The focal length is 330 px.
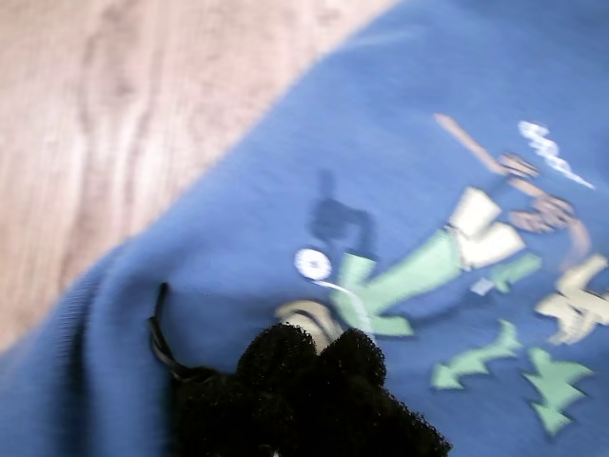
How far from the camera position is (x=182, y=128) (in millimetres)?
122

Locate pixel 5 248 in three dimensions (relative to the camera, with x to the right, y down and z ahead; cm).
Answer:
(-10.0, 0.7, 10.7)

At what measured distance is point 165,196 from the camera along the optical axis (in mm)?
118

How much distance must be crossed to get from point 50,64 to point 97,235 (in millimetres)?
64

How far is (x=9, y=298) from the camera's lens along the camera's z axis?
0.348 feet

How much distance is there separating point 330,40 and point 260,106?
4.3 centimetres

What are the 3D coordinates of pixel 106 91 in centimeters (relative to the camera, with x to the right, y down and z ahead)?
(-7.2, -4.9, 11.8)

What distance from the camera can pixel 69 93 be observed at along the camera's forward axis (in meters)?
0.12

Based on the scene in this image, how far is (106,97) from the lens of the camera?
0.387 ft

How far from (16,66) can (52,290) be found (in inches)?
3.15

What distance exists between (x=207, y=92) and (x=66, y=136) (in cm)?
5.1

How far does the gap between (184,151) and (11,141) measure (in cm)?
5.6

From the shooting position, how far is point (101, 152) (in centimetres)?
11.6

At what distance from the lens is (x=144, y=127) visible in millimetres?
120

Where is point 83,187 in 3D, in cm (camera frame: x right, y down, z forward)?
(-7.7, -1.4, 11.3)

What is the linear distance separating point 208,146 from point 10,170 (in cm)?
6.6

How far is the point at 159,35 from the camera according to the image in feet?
0.41

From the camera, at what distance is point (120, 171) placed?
0.382ft
